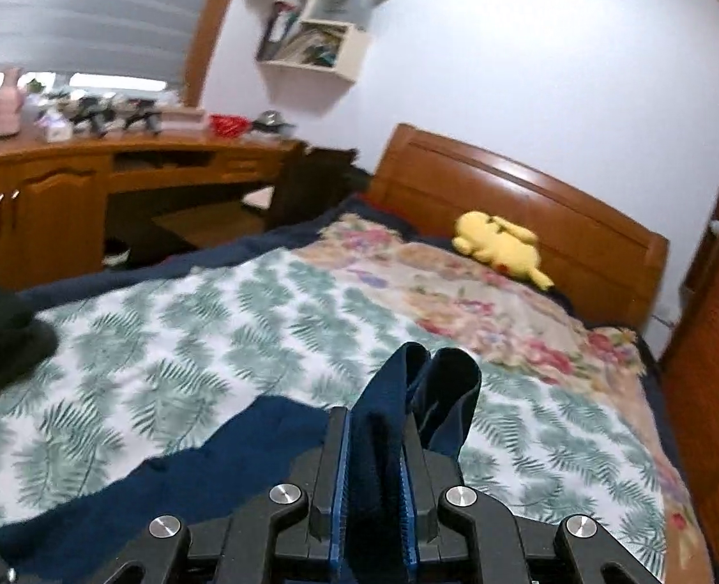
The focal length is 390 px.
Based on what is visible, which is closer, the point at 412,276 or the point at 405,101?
the point at 412,276

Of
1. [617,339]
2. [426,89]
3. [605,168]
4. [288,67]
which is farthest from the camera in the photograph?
[288,67]

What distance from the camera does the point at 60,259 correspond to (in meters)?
1.045

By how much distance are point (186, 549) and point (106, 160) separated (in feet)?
4.568

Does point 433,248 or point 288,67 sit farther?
point 288,67

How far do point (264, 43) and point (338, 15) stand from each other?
44.9cm

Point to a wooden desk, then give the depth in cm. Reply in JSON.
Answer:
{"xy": [61, 194], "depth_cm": 95.6}

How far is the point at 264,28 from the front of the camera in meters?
1.817

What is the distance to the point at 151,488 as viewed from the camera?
37.8 centimetres

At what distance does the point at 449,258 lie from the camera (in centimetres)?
153.5

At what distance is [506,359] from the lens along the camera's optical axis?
1027 millimetres

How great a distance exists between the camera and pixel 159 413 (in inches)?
19.16

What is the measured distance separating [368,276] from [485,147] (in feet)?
3.321

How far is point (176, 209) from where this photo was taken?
1.549 meters

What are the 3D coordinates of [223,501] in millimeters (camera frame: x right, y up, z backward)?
(-159, -238, -389)

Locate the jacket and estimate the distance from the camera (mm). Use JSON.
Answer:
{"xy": [253, 469], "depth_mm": 456}

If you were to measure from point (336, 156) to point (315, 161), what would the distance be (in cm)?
14.1

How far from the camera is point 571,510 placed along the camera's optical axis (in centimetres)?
51.1

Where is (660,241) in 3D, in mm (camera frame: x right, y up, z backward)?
(1397, 260, -1433)
